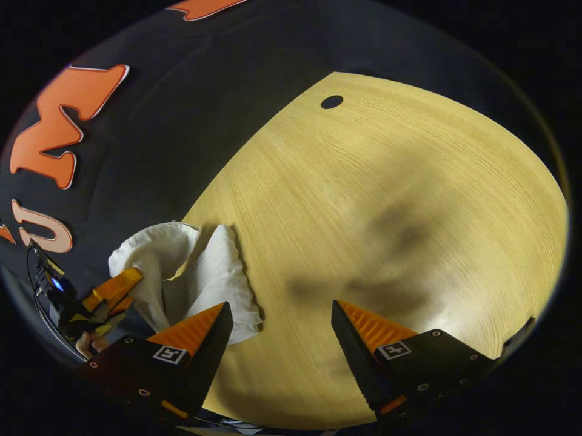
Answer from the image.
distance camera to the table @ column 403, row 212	19.9cm
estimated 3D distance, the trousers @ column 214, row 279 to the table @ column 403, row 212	30.2cm
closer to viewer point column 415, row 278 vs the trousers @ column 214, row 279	Point column 415, row 278
